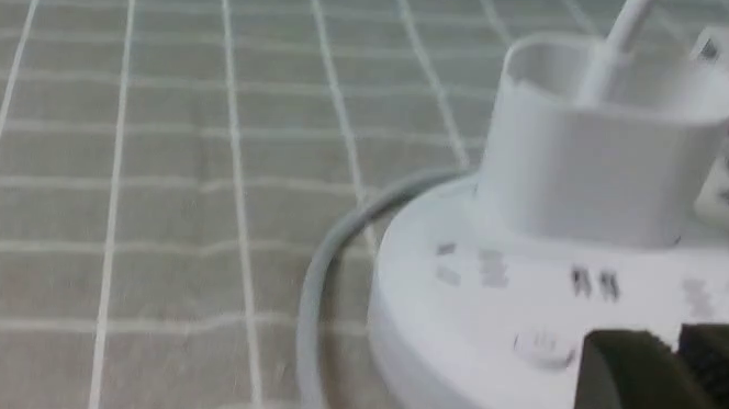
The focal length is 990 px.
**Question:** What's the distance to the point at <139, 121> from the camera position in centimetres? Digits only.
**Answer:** 40.6

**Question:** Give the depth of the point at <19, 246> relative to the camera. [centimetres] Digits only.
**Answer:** 33.5

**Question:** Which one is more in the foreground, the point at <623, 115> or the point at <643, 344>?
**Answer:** point at <643, 344>

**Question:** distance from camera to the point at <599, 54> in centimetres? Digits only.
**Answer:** 32.4

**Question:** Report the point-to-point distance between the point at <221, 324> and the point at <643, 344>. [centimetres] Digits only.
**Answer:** 22.0

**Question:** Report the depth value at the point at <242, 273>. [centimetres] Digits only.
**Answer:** 33.8

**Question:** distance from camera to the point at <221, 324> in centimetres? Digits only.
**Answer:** 31.8

